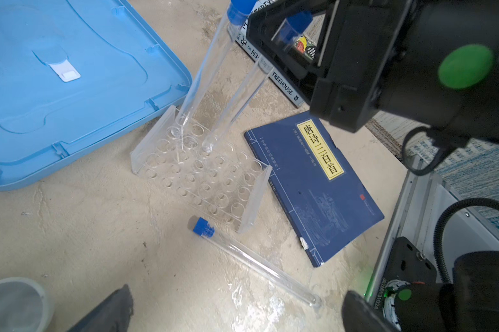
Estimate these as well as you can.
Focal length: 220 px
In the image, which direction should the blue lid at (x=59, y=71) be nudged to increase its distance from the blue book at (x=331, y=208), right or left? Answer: left
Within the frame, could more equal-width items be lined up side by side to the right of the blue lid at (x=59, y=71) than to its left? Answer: yes
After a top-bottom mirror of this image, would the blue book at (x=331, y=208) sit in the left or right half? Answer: right
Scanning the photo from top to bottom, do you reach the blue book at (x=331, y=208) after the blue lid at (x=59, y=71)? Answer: yes
